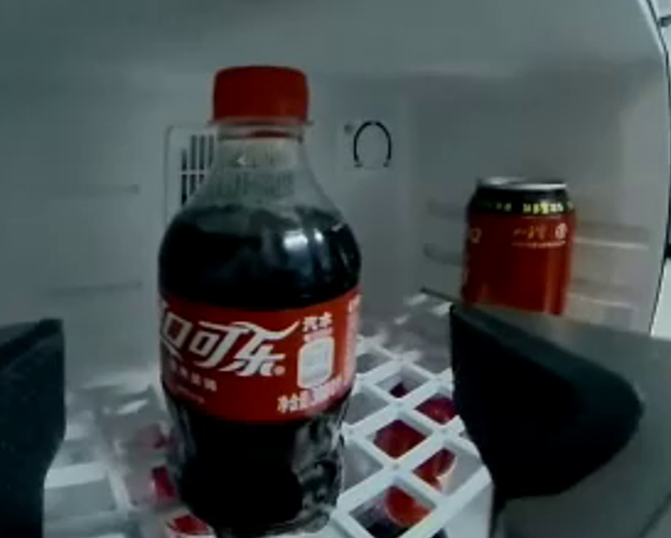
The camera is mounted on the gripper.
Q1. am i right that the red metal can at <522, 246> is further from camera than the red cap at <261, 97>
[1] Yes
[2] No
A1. 1

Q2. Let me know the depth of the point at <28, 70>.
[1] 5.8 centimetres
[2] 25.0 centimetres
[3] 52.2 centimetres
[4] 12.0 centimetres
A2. 4

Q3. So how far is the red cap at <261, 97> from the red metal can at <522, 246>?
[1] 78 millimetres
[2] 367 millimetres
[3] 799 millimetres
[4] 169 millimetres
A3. 4

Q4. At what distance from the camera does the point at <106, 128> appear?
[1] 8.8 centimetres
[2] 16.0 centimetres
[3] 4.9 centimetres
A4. 2

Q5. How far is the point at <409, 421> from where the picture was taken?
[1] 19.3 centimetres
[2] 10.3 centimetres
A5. 1

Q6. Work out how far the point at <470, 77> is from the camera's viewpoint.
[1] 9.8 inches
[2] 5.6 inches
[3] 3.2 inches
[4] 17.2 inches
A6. 1

